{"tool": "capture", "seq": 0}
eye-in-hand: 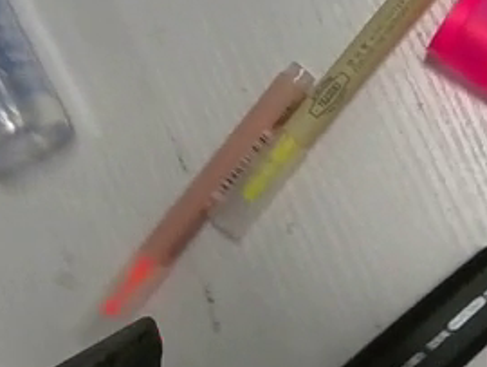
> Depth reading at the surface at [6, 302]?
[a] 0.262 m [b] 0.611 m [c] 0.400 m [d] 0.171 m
[a] 0.262 m
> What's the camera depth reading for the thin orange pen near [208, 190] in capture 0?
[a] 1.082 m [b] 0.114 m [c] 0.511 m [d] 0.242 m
[d] 0.242 m
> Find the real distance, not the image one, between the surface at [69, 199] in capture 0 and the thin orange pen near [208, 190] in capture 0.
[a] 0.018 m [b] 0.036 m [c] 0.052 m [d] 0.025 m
[c] 0.052 m
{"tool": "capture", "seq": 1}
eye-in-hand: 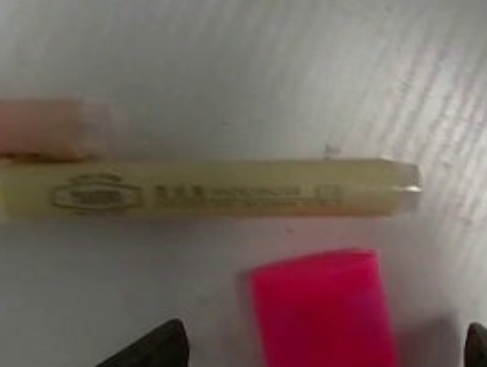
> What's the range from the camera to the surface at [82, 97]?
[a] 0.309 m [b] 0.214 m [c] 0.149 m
[c] 0.149 m
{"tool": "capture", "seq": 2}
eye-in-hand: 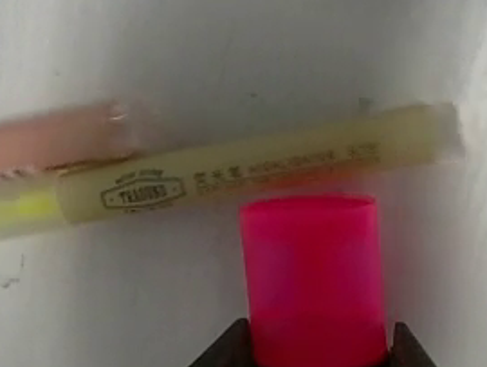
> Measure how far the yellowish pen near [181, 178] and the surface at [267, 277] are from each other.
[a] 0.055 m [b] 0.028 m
[b] 0.028 m
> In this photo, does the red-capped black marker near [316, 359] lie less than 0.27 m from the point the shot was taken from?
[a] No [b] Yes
[b] Yes
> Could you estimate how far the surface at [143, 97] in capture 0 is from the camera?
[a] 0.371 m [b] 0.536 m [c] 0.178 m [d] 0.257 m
[d] 0.257 m
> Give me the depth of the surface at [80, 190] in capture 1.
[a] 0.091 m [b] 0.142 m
[b] 0.142 m
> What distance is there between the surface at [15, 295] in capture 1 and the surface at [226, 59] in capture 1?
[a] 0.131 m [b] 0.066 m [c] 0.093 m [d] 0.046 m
[b] 0.066 m
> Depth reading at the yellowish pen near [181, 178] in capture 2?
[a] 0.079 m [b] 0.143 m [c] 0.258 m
[b] 0.143 m
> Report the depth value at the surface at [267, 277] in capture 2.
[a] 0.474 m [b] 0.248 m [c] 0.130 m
[c] 0.130 m
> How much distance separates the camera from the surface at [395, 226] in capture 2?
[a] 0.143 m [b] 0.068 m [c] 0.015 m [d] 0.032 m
[a] 0.143 m
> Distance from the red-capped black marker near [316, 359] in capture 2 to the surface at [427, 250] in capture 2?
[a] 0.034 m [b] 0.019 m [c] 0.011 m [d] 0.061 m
[a] 0.034 m
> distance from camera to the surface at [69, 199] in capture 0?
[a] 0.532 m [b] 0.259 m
[b] 0.259 m
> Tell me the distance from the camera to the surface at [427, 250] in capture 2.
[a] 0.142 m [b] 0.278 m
[a] 0.142 m
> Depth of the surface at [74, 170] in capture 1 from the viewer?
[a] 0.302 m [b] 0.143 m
[b] 0.143 m
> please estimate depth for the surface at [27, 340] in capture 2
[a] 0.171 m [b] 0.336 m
[a] 0.171 m
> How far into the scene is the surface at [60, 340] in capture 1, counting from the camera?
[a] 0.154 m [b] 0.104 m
[a] 0.154 m
